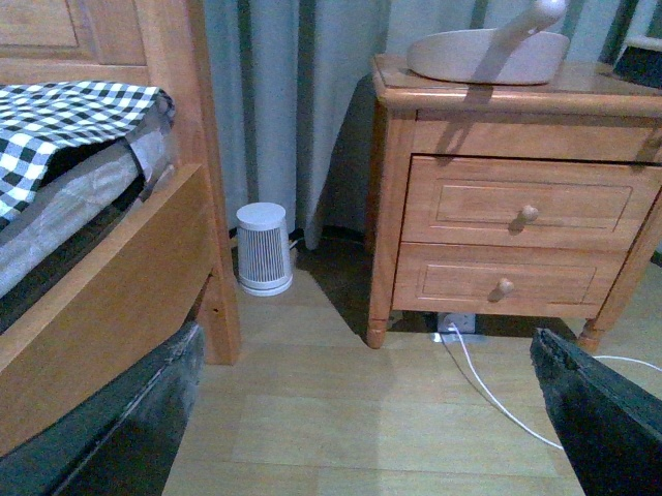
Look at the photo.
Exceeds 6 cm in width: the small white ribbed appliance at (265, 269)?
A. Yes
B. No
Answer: A. Yes
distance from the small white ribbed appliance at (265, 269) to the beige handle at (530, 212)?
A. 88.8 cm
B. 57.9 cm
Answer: B. 57.9 cm
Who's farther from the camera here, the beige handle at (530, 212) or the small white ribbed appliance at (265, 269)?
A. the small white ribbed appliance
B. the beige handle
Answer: A. the small white ribbed appliance
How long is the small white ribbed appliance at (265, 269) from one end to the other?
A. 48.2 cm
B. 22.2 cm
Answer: B. 22.2 cm
